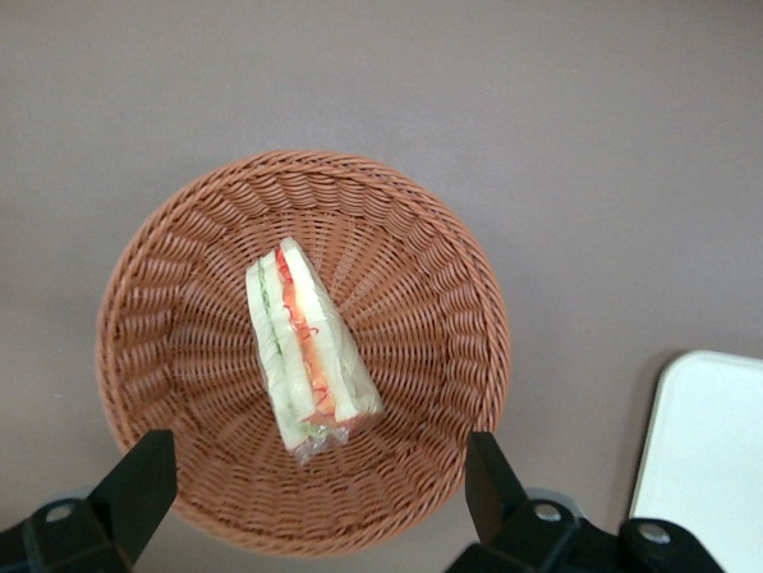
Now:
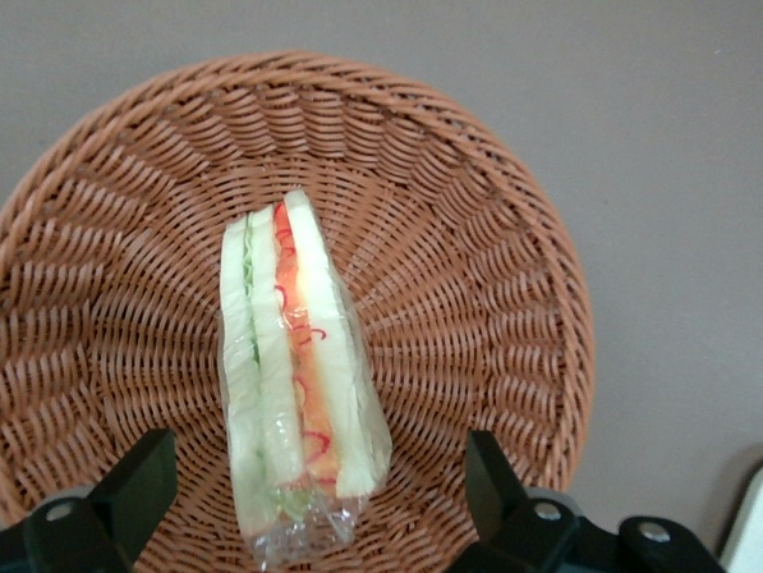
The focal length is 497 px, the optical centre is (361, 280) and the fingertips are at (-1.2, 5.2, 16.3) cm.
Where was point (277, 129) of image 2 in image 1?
[267, 199]
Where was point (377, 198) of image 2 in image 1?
[344, 230]
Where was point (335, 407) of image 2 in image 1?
[328, 371]
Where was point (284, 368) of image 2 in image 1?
[295, 354]
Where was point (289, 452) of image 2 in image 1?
[304, 400]
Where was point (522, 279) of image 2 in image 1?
[450, 268]
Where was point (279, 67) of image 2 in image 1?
[260, 163]
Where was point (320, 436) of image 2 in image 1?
[322, 389]
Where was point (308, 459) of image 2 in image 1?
[317, 403]
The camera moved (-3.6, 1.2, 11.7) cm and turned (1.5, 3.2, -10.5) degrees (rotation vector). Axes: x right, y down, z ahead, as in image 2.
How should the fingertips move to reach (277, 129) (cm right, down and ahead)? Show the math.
In image 1: (267, 199)
Lens distortion: small
Without the rotation = (267, 199) rotated by (-1.5, -3.2, 10.5) degrees = (254, 193)
Shift in y = 193 - 129 = 64 px
Pixels from centre = 193 - 280 = -87 px
Depth = (focal length * move down - pixels from centre * move ahead) / shift = (497 * 1.2 - (-87) * 11.7) / 64 = (596.4 - (-1017.9)) / 64 = 1614.3 / 64 = 25.2 cm
Right of the camera = (x - centre x) * depth / focal length = (277 - 361) * 25.2 / 497 = -4.3 cm
Down from the camera = (y - centre y) * depth / focal length = (129 - 280) * 25.2 / 497 = -7.7 cm
Offset = (right, down, depth) - fingertips = (-4.3, -7.7, 25.2) - (-1.2, 5.2, 16.3) = (-3.1, -12.9, 8.9) cm
Would the fingertips close on that exact spot? no
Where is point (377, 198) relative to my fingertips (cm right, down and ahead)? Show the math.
In image 1: (344, 230)
Lens distortion: small
Without the rotation = (344, 230) rotated by (-1.5, -3.2, 10.5) degrees = (325, 238)
Shift in x = 325 - 377 = -52 px
Pixels from centre = 325 - 361 = -36 px
Depth = (focal length * move right - pixels from centre * move ahead) / shift = (497 * (-3.6) - (-36) * 11.7) / (-52) = (-1789.2 - (-421.2)) / (-52) = -1368 / (-52) = 26.3 cm
Right of the camera = (x - centre x) * depth / focal length = (377 - 361) * 26.3 / 497 = 0.8 cm
Down from the camera = (y - centre y) * depth / focal length = (198 - 280) * 26.3 / 497 = -4.3 cm
Offset = (right, down, depth) - fingertips = (0.8, -4.3, 26.3) - (-1.2, 5.2, 16.3) = (2.0, -9.5, 10.0) cm
Would the fingertips close on that exact spot? no
